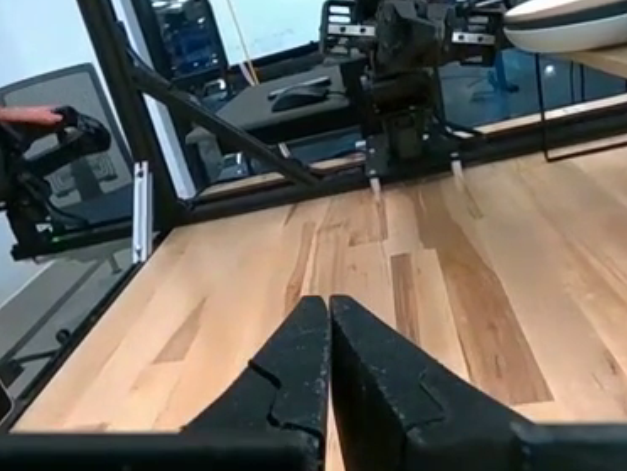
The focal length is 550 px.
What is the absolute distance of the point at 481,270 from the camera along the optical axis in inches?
19.39

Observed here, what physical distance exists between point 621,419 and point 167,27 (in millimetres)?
3658

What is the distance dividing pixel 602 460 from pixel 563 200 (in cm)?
59.7

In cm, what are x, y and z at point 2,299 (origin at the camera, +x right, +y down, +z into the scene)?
(-173.0, 35.7, 293.6)

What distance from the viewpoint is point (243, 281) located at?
0.589m

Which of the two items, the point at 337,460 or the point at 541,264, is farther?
the point at 541,264

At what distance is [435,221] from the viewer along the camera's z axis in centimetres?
61.0

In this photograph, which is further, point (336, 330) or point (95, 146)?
point (95, 146)

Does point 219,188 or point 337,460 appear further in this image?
point 219,188

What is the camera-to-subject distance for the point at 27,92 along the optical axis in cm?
236.2

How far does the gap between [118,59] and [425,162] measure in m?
0.436

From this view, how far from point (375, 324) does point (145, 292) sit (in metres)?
0.571

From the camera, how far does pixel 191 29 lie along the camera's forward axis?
3.438m

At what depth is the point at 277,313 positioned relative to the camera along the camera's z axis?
0.505 meters

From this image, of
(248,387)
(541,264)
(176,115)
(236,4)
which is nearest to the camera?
(248,387)

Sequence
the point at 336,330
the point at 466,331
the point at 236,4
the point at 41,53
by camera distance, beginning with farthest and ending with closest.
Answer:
the point at 236,4 > the point at 41,53 > the point at 466,331 > the point at 336,330

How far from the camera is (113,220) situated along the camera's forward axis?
867mm

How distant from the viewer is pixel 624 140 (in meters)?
0.697

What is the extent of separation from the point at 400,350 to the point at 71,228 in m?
0.884

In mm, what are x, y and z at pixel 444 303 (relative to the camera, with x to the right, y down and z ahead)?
(107, 55, 460)

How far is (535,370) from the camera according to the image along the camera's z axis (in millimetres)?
363

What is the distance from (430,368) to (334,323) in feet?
0.070

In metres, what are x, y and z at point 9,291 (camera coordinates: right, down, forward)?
(-1.721, 0.315, 2.988)
